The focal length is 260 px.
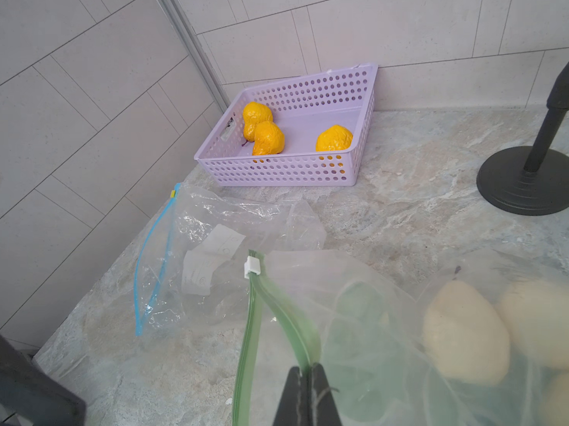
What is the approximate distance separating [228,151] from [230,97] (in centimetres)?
25.1

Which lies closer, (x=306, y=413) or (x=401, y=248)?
(x=306, y=413)

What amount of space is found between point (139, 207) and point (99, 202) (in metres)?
0.086

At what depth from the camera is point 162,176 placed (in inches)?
29.17

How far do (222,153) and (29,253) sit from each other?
1.382ft

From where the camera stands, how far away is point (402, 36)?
46.8 centimetres

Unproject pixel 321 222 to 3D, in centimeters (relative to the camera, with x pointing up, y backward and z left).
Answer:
(-1.8, -44.5, -6.6)

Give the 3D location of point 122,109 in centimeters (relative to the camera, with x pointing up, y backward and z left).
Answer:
(22.1, -64.6, 37.2)

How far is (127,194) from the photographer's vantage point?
679 mm

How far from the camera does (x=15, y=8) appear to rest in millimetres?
506

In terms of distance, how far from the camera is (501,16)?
0.383 meters

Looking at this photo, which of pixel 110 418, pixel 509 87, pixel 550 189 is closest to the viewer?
pixel 550 189

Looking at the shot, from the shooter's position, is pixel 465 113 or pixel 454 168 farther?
pixel 465 113

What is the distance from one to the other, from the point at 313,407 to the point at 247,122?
64.8 centimetres

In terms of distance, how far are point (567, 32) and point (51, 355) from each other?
3.221 ft

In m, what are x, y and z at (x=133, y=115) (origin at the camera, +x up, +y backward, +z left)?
(0.216, -0.666, 0.359)

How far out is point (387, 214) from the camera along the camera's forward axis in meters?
0.402

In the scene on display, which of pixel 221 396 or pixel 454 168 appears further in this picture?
pixel 454 168

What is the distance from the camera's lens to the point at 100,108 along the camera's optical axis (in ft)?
2.016

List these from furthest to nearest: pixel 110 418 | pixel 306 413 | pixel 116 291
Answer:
pixel 116 291, pixel 110 418, pixel 306 413

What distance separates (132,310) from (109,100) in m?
0.438

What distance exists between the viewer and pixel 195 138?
2.619ft

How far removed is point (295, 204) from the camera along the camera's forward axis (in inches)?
18.25
